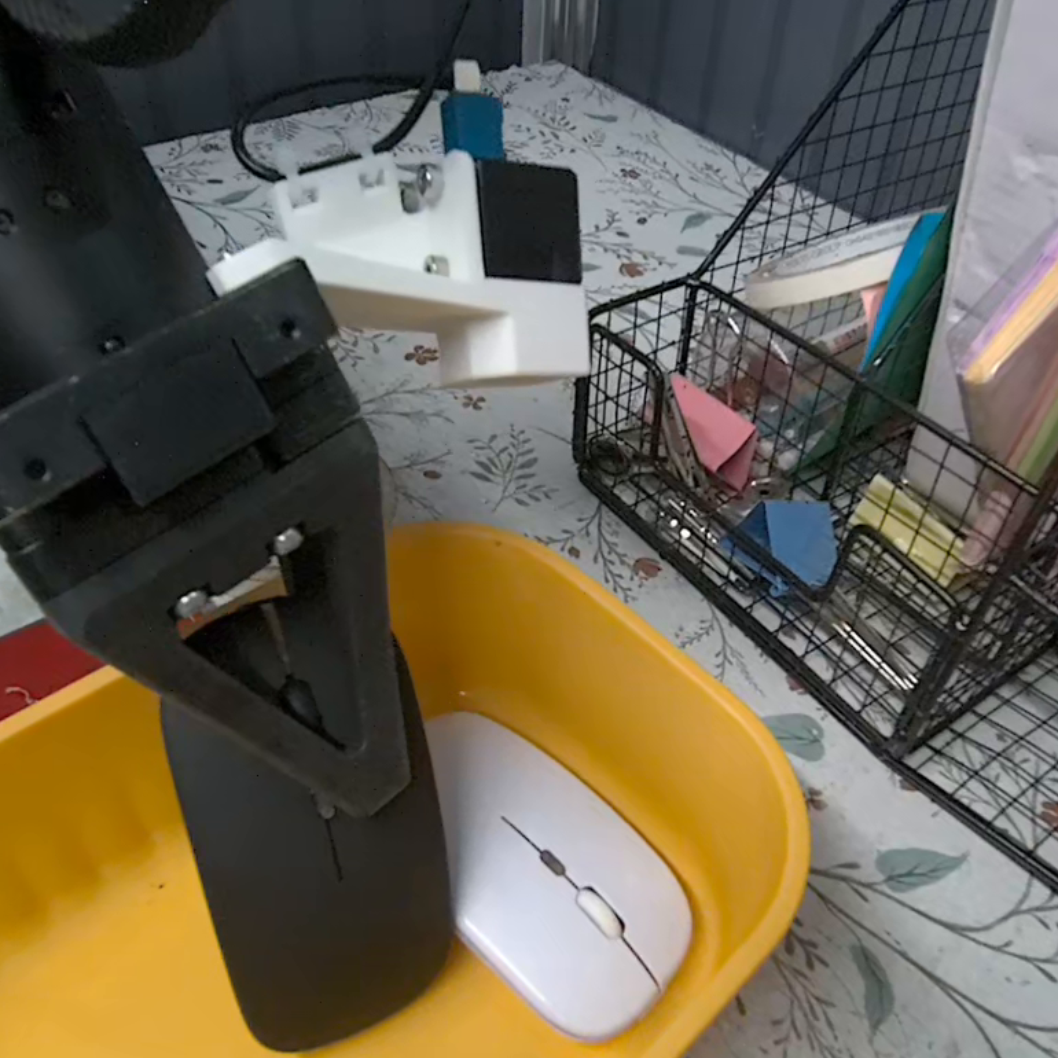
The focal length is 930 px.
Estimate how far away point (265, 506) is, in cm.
16.4
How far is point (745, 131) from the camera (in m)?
0.686
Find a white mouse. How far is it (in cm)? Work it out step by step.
Position in the image: (564, 895)
Opposite edges: (465, 942), (601, 799)
Size in the image = sqrt((601 - 465)^2 + (942 - 799)^2) = 197 px
True size ≈ 5.4 cm
Depth = focal length * true size / size in the image = 930 * 5.4 / 197 = 25.5 cm
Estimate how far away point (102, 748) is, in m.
0.242
